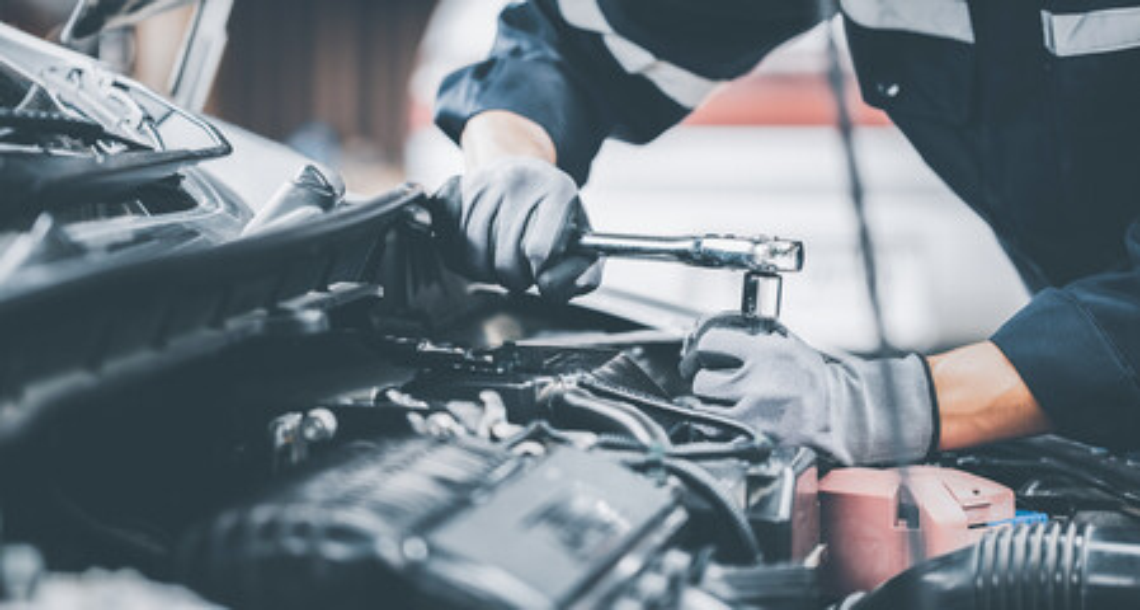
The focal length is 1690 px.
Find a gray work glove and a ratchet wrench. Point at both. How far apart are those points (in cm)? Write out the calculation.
Gray work glove: at (813, 392), depth ≈ 113.7 cm
Ratchet wrench: at (714, 257), depth ≈ 112.1 cm
Offset across the image ≈ 11.3 cm
Depth offset = 113.7 - 112.1 = 1.6 cm
Straight-line distance = √(offset across the image² + depth offset²) = √(11.3² + 1.6²) = 11.4 cm
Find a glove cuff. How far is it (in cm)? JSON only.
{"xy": [933, 410], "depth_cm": 118.8}
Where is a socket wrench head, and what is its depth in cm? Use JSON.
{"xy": [750, 252], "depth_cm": 110.1}
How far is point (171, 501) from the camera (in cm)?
94.7
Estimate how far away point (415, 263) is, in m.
1.269
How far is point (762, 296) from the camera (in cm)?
114.4
